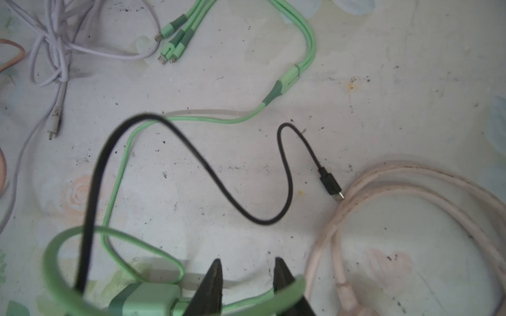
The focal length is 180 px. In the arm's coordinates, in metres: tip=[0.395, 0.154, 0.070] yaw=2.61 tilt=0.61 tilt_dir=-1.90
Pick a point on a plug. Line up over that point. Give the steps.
Plug: at (327, 179)
Where the gripper would land: (255, 238)
Offset right in the image ≈ 0.062 m
Offset up in the image ≈ 0.047 m
Image right, in the arm's axes = (cos(yaw), sin(yaw)) = (cos(2.61), sin(2.61)) = (-0.862, 0.507)
Image up, in the arm's axes = (-sin(yaw), cos(yaw)) = (-0.507, -0.862)
Move = offset right × image right + offset up × image up = 0.062 × (-0.862, 0.507) + 0.047 × (-0.507, -0.862) = (-0.077, -0.009) m
New position = tip + move = (0.395, 0.154) + (-0.077, -0.009) = (0.318, 0.145) m
Distance to move = √((-0.077)² + (-0.009)²) = 0.078 m
Lined up before the move (within 0.02 m)? 0.078 ≥ 0.02, so no
